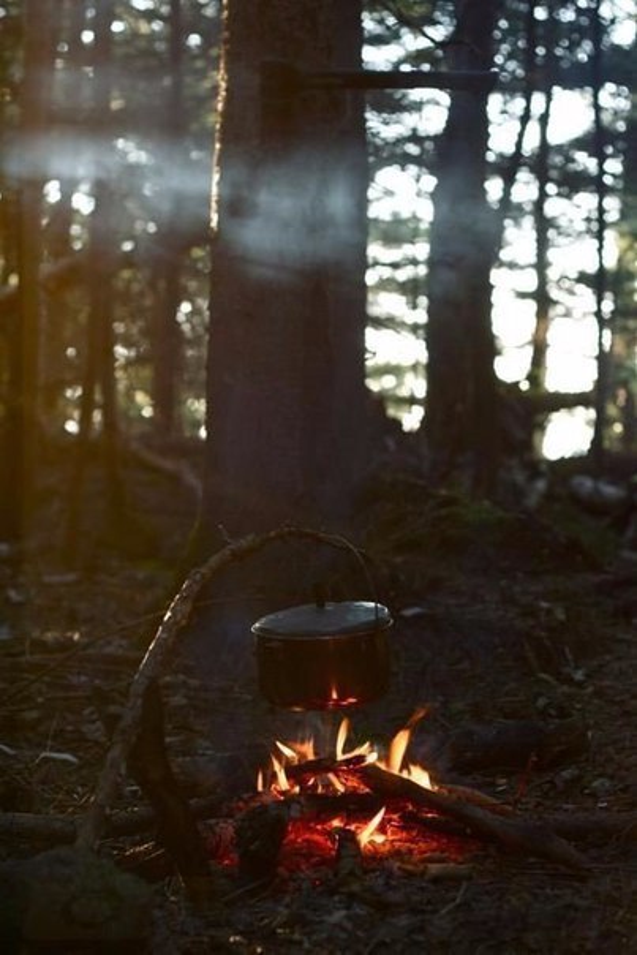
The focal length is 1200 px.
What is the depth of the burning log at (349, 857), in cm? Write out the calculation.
Endpoints: (349, 828), (348, 888)
True size ≈ 23.1 cm
Apparent size = √((349 − 348)² + (888 − 828)²) = 60 px
Depth = focal length × true size / apparent size = 1200 × 23.1 / 60 = 462.0 cm
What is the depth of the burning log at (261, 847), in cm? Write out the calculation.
Endpoints: (262, 802), (262, 881)
True size ≈ 30.5 cm
Apparent size = 881 − 802 = 79 px
Depth = focal length × true size / apparent size = 1200 × 30.5 / 79 = 463.3 cm
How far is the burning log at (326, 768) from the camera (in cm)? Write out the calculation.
Endpoints: (287, 775), (365, 757)
True size ≈ 35.5 cm
Apparent size = √((365 − 287)² + (775 − 757)²) = 80 px
Depth = focal length × true size / apparent size = 1200 × 35.5 / 80 = 532.5 cm
